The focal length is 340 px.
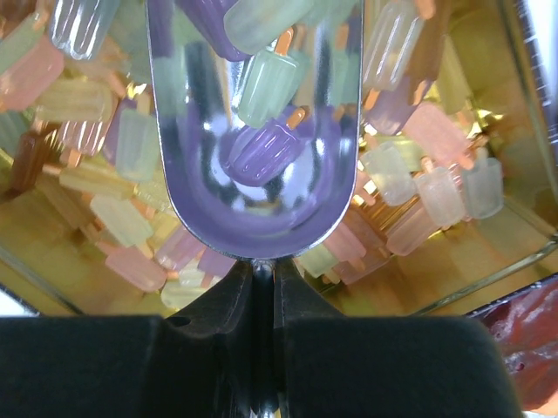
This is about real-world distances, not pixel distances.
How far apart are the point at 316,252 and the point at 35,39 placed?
13.1 centimetres

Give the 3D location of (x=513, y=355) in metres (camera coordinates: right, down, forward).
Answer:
(0.122, 0.076, 0.177)

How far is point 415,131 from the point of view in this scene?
0.131 m

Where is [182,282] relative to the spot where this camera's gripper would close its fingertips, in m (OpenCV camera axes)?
(-0.042, 0.015, 0.017)

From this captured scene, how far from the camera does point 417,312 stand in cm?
13.6

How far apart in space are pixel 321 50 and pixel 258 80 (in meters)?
0.021

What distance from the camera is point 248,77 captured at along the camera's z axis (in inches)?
4.21

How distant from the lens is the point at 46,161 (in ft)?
0.435

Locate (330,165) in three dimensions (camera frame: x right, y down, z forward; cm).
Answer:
(1.6, -1.5, 11.3)

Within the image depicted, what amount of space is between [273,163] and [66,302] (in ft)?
0.313

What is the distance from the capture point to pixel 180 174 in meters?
0.110

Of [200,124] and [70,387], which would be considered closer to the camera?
[70,387]

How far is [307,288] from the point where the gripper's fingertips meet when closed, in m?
0.053

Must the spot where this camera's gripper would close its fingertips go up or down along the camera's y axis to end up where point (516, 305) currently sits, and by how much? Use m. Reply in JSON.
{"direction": "down", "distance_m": 0.025}

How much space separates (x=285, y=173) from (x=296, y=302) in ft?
0.150

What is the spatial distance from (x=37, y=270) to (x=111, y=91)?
0.072 metres

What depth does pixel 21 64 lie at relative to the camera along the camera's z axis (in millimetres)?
113

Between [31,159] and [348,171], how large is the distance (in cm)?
12.0

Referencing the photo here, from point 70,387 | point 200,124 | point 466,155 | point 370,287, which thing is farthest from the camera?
point 370,287

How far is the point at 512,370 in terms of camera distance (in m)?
0.183

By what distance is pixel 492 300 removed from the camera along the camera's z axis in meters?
0.121

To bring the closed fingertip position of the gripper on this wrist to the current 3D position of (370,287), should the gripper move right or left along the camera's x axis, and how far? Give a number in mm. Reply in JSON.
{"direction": "right", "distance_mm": 48}

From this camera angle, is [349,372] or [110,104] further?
[110,104]

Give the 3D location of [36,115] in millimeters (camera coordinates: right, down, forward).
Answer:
(-89, -35, 123)

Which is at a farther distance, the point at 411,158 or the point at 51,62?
the point at 411,158

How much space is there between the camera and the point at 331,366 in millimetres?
31

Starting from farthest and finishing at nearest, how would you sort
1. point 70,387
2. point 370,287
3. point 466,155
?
point 370,287
point 466,155
point 70,387
